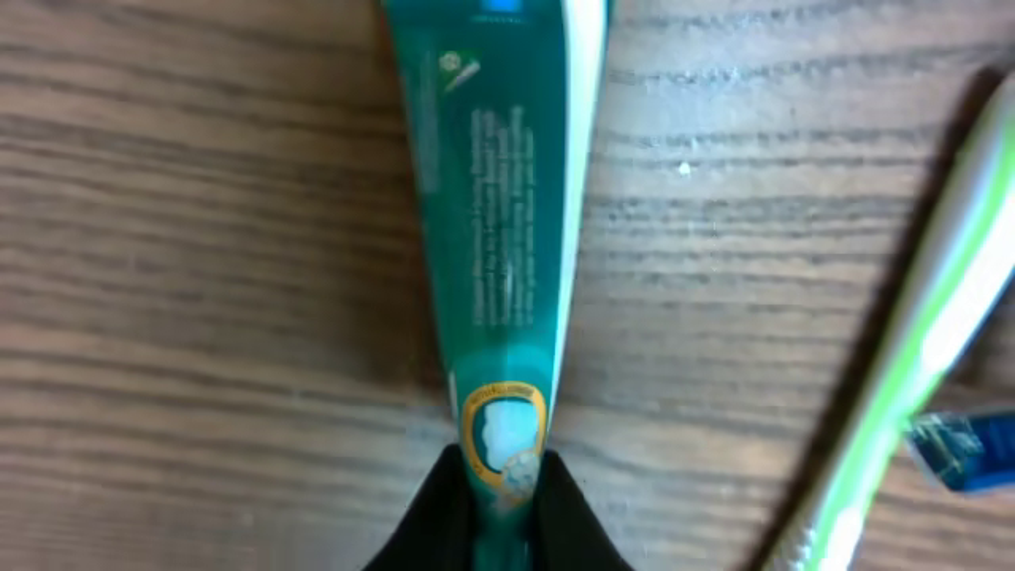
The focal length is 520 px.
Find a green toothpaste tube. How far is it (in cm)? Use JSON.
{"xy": [500, 206], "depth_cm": 7.4}
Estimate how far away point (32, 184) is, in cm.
9.7
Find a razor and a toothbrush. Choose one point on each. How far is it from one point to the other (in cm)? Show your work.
Razor: at (968, 448), depth ≈ 9.4 cm
Toothbrush: at (920, 349), depth ≈ 9.5 cm
Difference across the image ≈ 2.0 cm
Depth difference = 9.5 - 9.4 = 0.1 cm
Total distance = sqrt(difference across the image^2 + depth difference^2) = sqrt(2.0^2 + 0.1^2) = 2.0 cm
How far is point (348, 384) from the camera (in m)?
0.106
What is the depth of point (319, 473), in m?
0.112
